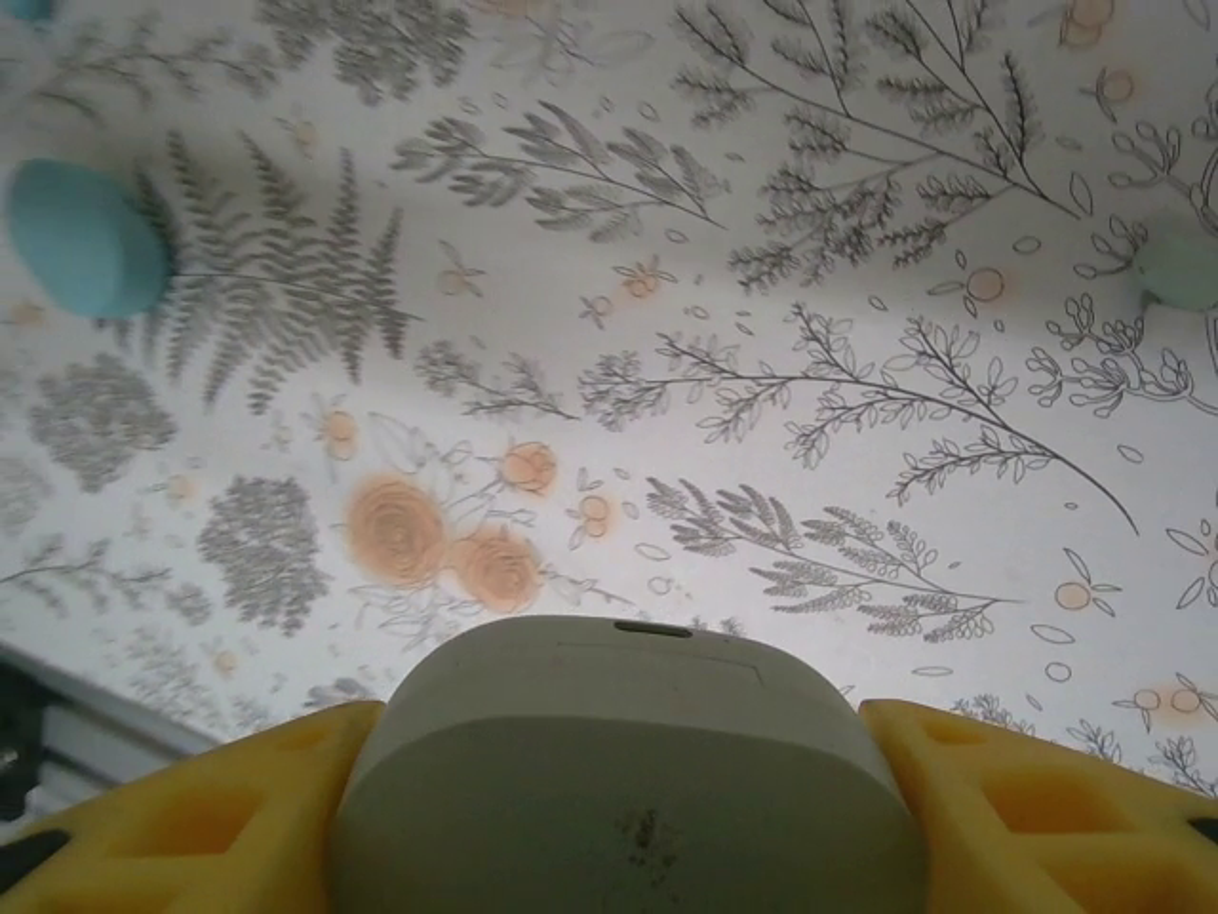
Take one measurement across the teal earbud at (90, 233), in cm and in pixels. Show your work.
Real size ≈ 4.3 cm
Opposite edges: (34, 274), (136, 201)
Size in pixels = √((136 - 34)² + (274 - 201)²) = 125 px
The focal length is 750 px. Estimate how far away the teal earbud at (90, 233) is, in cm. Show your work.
Distance = focal length · real size / size in pixels = 750 · 4.3 / 125 = 25.8 cm
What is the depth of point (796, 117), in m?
0.21
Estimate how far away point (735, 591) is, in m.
0.23
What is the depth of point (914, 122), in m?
0.20
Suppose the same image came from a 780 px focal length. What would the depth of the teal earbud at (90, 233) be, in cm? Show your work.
Distance = focal length · real size / size in pixels = 780 · 4.3 / 125 = 26.8 cm
